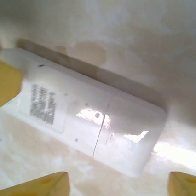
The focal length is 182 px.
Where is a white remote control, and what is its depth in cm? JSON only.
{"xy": [90, 124], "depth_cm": 11.9}
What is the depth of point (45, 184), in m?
0.075
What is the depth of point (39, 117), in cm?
13.4
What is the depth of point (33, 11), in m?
0.127
